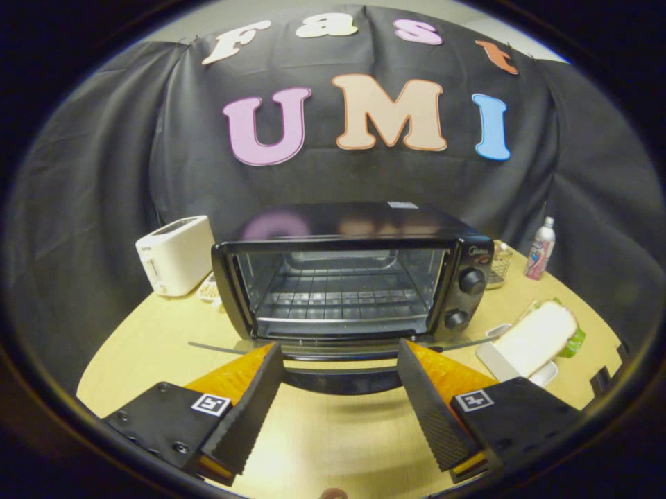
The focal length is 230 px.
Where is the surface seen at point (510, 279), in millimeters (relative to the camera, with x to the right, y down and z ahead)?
(407, 75, 403)

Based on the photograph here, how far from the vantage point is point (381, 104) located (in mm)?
524

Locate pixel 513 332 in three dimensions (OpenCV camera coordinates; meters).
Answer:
(0.253, 0.131, 0.223)

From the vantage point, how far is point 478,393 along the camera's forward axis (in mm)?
58

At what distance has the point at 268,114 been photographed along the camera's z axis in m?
0.560

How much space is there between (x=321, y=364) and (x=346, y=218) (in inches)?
8.26

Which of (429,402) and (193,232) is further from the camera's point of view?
(193,232)

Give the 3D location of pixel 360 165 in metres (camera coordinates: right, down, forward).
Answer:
(0.078, -0.286, 0.625)

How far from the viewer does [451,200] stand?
665mm

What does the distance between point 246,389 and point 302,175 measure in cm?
65.9

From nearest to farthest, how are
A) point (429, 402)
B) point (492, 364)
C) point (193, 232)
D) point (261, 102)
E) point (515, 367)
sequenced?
point (429, 402) → point (515, 367) → point (492, 364) → point (193, 232) → point (261, 102)

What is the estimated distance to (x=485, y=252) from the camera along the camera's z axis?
0.668ft

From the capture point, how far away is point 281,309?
0.986 feet

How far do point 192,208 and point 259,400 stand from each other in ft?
2.712

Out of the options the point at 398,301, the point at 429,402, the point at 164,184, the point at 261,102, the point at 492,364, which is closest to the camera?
the point at 429,402

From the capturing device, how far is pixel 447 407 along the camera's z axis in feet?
0.187

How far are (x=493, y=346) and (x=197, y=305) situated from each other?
479 mm

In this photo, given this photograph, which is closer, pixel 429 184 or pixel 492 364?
pixel 492 364

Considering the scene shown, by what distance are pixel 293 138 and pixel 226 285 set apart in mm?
562

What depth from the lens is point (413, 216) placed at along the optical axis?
29.1cm

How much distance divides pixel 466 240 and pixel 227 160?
2.372ft

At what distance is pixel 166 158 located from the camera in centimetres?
60.6

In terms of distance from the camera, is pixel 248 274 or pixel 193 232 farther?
pixel 193 232
